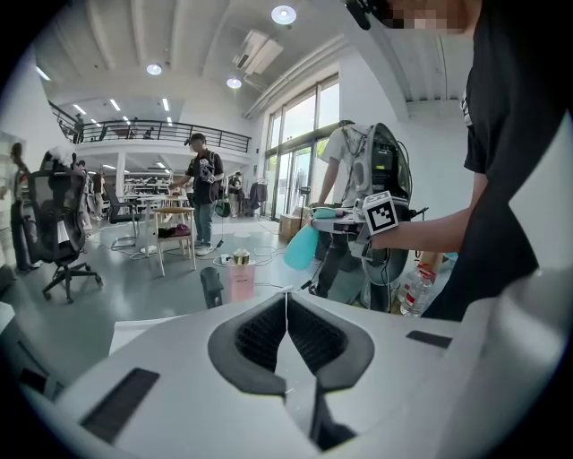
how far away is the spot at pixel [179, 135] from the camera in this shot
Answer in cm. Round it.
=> 395 cm
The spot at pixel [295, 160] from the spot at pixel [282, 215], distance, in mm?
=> 2024 mm
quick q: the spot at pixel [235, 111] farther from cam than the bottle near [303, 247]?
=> Yes
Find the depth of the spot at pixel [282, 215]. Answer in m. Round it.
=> 3.23 m
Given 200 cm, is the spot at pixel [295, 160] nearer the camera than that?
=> No
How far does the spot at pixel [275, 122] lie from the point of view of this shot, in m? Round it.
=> 4.80 m
